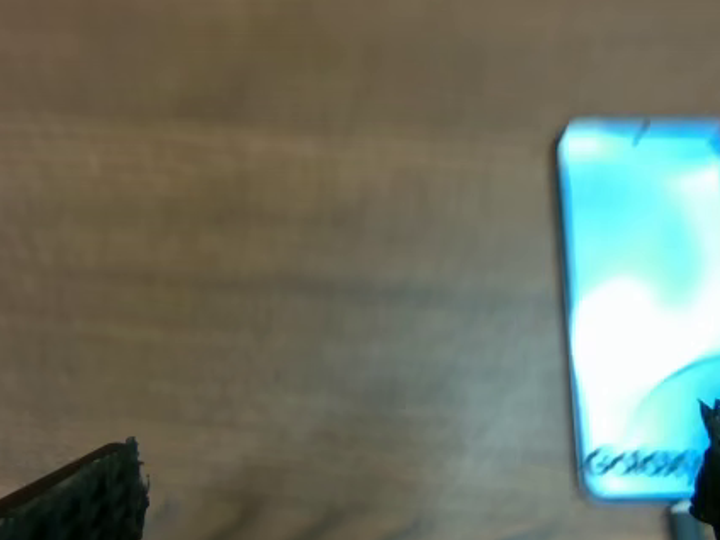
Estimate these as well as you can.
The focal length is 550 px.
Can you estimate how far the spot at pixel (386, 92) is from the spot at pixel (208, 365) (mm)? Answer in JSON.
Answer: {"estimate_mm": 149}
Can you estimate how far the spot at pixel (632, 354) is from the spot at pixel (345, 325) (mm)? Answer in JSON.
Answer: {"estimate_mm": 117}
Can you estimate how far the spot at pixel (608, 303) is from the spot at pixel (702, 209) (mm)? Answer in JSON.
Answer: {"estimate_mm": 62}
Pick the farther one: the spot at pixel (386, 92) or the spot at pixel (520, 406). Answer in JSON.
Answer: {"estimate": "spot at pixel (386, 92)"}
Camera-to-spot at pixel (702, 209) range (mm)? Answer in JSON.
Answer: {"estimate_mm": 227}
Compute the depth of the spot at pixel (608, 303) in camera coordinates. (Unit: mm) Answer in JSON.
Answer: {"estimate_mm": 219}
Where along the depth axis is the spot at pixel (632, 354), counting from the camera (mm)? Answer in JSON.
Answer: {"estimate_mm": 211}
